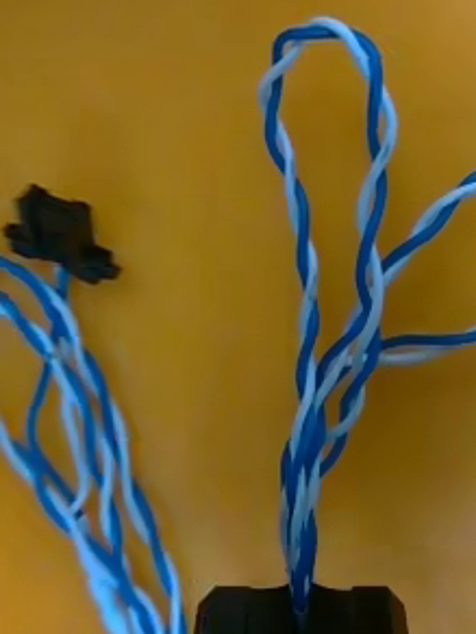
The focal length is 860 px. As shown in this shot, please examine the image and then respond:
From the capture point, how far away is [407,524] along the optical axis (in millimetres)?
120

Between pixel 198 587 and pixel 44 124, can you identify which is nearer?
pixel 44 124

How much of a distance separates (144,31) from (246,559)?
2.87 inches

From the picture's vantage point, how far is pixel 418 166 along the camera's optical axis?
10.3 cm

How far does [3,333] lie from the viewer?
0.381ft

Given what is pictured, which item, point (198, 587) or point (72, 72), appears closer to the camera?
point (72, 72)

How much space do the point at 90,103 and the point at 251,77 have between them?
20 mm

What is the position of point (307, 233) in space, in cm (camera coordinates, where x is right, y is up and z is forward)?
(0.9, 1.1, 10.7)

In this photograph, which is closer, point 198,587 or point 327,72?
point 327,72

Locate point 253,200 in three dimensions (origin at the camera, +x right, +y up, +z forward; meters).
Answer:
(0.002, 0.015, 0.107)

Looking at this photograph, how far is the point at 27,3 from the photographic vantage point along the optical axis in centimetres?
10.1

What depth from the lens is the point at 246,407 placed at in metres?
0.117

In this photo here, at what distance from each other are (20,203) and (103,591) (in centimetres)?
5.6

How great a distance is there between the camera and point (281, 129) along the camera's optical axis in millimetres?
103

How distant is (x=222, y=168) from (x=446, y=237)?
29 mm

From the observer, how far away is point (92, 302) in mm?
113

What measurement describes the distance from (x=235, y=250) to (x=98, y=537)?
44 mm

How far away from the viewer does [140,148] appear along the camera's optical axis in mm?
106

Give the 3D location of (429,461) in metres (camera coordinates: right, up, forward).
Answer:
(0.026, -0.019, 0.117)

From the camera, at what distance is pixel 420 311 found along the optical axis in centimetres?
10.9
